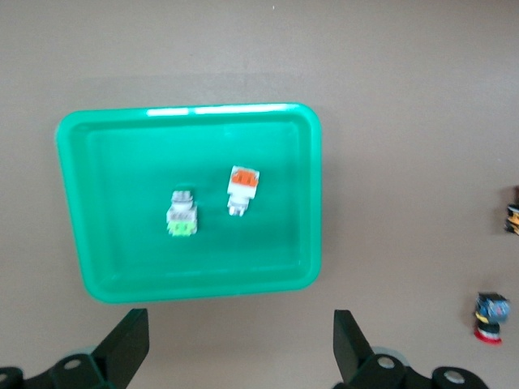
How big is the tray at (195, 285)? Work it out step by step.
Actual span ~ 33.3 cm
Edge pixels: (68, 208), (321, 197)
Span in the image = sqrt((321 - 68)**2 + (208 - 197)**2) = 253 px
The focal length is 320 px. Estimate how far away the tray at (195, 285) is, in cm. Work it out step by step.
Distance from the camera = focal length * actual span / span in the image = 320 * 33.3 / 253 = 42.1 cm
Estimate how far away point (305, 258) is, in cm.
46.5
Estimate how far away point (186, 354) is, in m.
0.503
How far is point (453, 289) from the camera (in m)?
0.517
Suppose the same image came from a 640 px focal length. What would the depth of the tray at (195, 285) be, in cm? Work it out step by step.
Distance from the camera = focal length * actual span / span in the image = 640 * 33.3 / 253 = 84.2 cm
